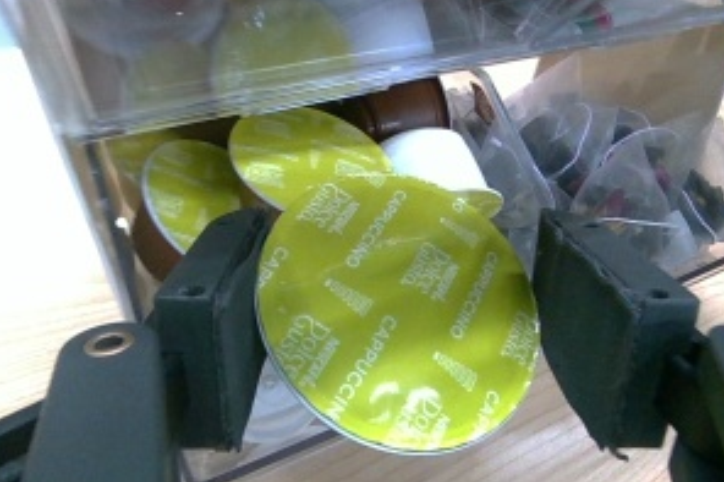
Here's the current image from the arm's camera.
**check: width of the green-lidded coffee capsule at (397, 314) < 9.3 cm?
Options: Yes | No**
Yes

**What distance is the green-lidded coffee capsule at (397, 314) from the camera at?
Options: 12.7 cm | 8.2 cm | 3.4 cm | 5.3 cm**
8.2 cm

